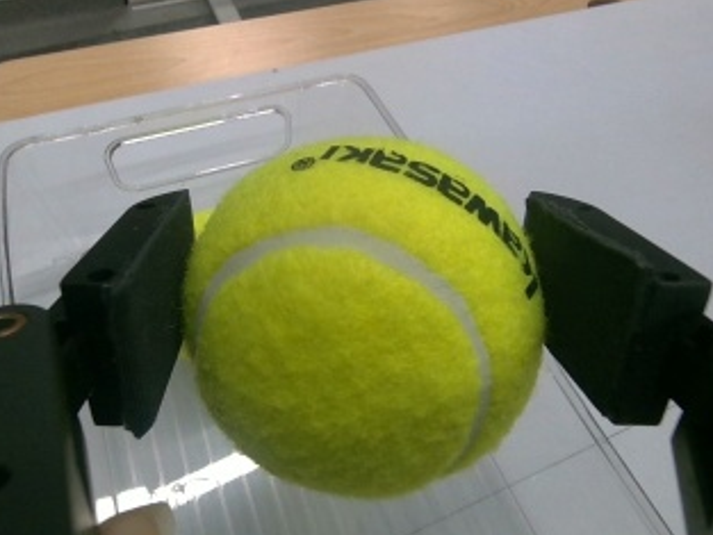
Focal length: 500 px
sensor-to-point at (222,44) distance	401 mm
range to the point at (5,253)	162 mm
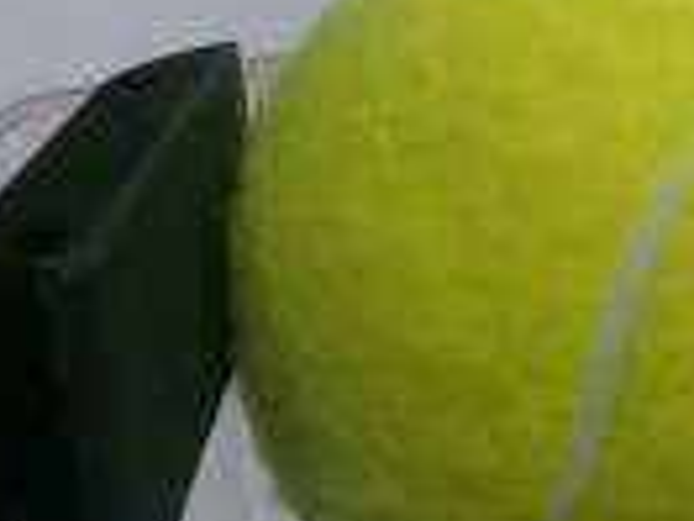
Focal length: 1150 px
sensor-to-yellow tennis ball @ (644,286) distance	75 mm
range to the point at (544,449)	79 mm
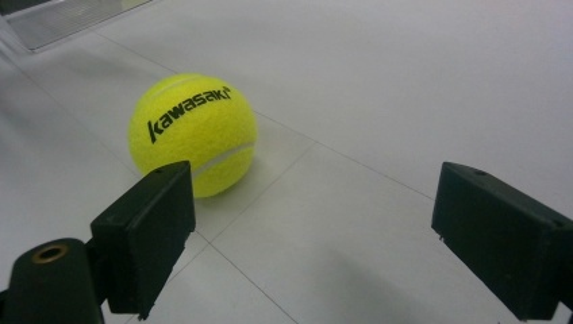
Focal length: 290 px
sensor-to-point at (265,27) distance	325 mm
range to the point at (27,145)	230 mm
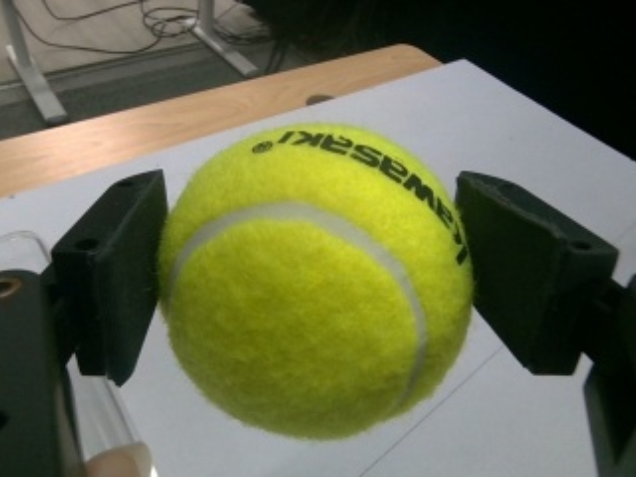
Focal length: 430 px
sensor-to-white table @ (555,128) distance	558 mm
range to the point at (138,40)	1881 mm
